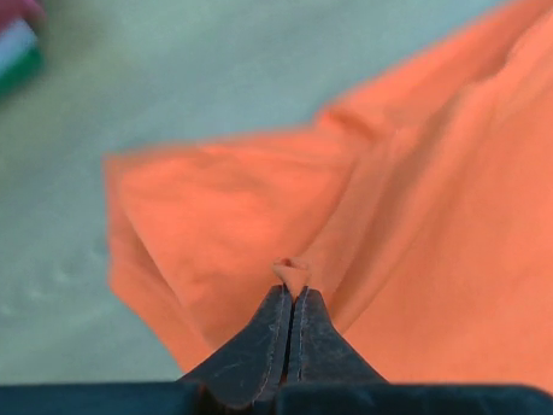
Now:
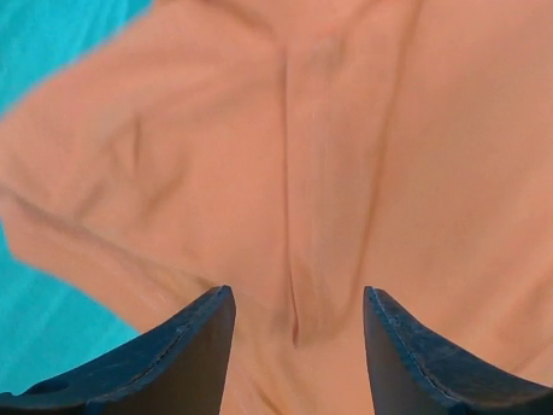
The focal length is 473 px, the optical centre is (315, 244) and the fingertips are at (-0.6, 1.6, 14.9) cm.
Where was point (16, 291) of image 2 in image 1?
[96, 315]
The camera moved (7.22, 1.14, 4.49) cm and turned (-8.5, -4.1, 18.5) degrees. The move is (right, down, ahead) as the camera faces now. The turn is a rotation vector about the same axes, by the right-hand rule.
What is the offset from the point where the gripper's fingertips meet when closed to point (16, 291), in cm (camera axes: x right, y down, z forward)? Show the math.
Match in image 1: (96, 315)
Lens distortion: small
Without the rotation = (96, 315) rotated by (8.5, 4.1, -18.5) degrees = (160, 302)
Parallax in x = 160 - 16 = 144 px
Pixels from centre = 160 - 315 = -155 px
Depth = (focal length * move right - pixels from centre * move ahead) / parallax = (473 * 7.22 - (-155) * 4.49) / 144 = (3415.06 - (-695.95)) / 144 = 4111.01 / 144 = 28.5 cm
Right of the camera: about -18.2 cm
Down from the camera: about 2.9 cm
From the fingertips = (right, down, depth) - fingertips = (-18.2, 2.9, 28.5) - (-0.6, 1.6, 14.9) = (-17.6, 1.3, 13.6) cm
Would closing now pinch that exact spot? no
